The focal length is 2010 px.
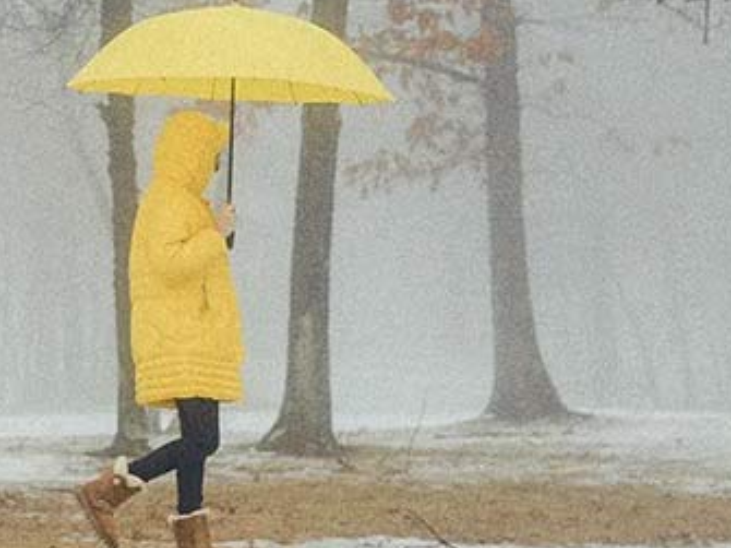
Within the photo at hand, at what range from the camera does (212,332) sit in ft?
28.8

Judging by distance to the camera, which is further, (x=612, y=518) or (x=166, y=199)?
(x=612, y=518)

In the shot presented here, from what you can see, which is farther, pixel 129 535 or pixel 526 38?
pixel 526 38

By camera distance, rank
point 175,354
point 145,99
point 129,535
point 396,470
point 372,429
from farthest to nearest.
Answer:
point 145,99 → point 372,429 → point 396,470 → point 129,535 → point 175,354

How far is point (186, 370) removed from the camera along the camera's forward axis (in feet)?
28.5

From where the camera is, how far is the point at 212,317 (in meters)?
8.78

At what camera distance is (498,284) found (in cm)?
2558

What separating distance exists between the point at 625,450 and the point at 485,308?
44.1m

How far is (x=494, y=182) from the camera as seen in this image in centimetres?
2549

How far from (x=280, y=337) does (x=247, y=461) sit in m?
45.3

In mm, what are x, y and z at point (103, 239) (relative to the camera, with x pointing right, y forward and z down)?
(-5480, 42222, -732)

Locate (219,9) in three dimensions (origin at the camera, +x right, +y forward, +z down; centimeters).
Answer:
(-69, 951, -125)

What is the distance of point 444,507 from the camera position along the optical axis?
13505mm

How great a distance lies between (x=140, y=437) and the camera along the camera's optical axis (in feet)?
54.3

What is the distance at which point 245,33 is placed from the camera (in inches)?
362

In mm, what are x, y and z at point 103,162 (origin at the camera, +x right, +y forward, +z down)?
(-5671, 43681, -2412)

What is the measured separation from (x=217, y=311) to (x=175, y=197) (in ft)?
1.73

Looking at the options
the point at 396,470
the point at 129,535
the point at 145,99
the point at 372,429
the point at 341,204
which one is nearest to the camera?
the point at 129,535

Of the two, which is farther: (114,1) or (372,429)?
(372,429)

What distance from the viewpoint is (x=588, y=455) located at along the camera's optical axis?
19.1 meters

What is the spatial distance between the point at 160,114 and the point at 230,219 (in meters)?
34.6

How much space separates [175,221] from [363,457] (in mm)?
9508

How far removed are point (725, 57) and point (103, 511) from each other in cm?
4176
